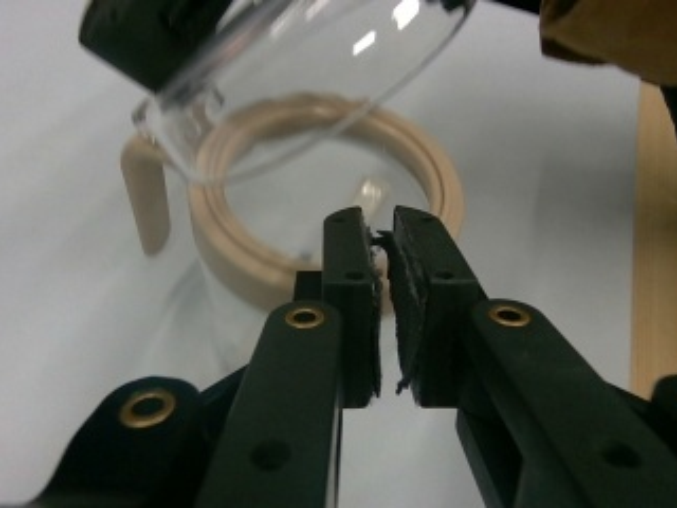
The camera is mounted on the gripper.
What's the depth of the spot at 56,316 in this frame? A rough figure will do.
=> About 19 centimetres
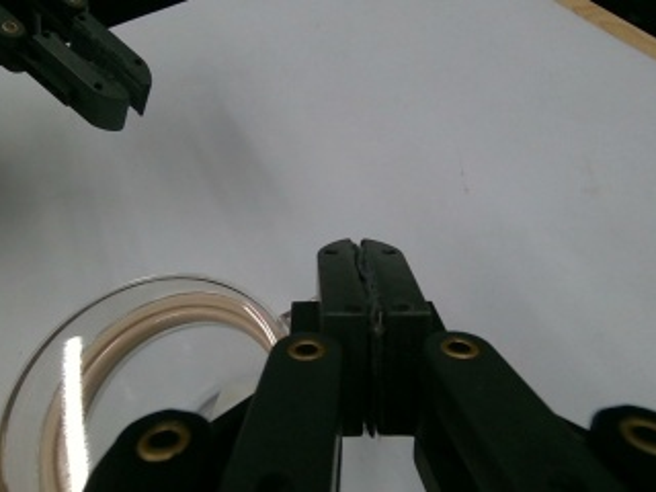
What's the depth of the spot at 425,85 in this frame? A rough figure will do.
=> About 33 centimetres
